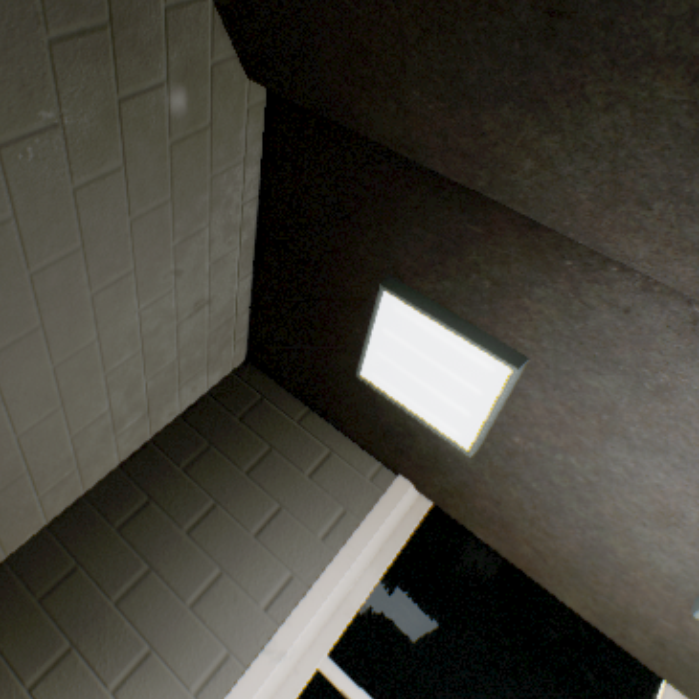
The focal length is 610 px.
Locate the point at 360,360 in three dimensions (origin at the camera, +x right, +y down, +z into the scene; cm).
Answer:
(3, 3, 236)

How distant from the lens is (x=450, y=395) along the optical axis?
7.17ft

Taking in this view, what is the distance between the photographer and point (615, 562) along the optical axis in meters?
2.26

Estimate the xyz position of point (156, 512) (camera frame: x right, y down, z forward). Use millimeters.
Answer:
(-767, 616, 2466)

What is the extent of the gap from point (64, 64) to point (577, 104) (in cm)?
109

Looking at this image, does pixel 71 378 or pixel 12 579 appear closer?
pixel 71 378

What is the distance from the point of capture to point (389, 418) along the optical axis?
8.40 feet

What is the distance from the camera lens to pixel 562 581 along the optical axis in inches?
98.1

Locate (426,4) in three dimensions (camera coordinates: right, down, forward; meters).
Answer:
(0.14, -0.64, 1.06)

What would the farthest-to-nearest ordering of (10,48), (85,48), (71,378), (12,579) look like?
(12,579) > (71,378) > (85,48) > (10,48)

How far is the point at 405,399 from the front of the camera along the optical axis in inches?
92.5

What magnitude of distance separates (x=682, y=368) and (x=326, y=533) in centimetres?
144

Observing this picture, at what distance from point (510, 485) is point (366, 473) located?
0.63 meters

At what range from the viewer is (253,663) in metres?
2.20

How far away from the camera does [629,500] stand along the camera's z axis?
206 centimetres

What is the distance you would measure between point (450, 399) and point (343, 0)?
1385 millimetres

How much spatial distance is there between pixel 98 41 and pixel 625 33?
1.10 meters

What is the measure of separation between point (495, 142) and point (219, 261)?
1264mm

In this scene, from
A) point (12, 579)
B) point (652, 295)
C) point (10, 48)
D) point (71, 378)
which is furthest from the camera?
point (12, 579)

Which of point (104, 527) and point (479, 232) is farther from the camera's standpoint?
point (104, 527)

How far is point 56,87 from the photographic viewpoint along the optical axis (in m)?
1.27

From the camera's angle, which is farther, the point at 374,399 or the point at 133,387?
the point at 374,399

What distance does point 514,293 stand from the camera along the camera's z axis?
6.03 feet
